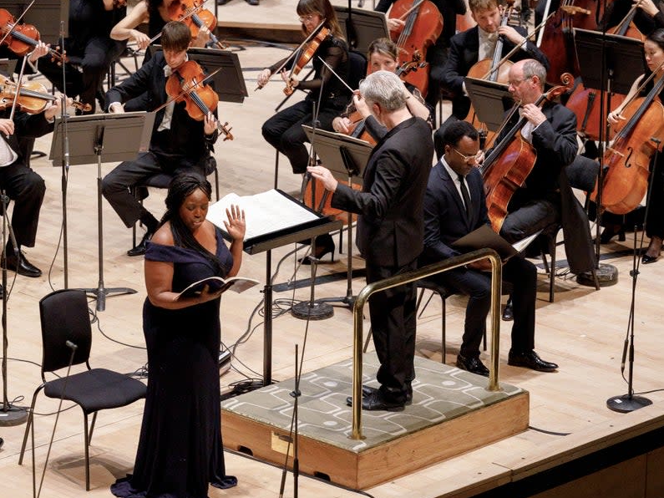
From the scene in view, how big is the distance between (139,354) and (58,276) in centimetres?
180

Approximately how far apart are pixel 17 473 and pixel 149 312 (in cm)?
105

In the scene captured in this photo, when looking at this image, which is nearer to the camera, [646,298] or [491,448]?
[491,448]

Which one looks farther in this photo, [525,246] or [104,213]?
[104,213]

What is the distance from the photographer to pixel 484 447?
12.6m

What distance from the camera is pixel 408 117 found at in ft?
39.2

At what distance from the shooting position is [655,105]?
15693mm

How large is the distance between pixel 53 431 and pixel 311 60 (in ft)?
15.5

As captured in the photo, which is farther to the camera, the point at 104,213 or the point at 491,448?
the point at 104,213

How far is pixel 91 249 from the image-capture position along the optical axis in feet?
54.2

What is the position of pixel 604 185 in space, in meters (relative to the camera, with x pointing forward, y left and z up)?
(15.97, -1.36, 0.32)

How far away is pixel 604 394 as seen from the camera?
1344 cm

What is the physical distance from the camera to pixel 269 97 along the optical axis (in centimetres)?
2171

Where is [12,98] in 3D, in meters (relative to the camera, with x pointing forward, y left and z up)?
(15.56, 1.56, 0.74)

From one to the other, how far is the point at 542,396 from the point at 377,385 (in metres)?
0.93

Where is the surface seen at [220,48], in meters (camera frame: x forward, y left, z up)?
(16.69, 0.58, 1.05)

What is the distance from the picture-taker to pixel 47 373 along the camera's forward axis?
1361 cm

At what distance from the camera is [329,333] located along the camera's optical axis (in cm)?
1460

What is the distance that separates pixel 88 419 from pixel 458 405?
151 cm

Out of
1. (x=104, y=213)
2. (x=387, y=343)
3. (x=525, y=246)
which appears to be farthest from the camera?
(x=104, y=213)

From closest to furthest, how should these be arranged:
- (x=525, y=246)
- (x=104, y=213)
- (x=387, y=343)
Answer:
(x=387, y=343)
(x=525, y=246)
(x=104, y=213)

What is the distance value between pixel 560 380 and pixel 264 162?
18.8 feet

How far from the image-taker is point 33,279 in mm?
15770
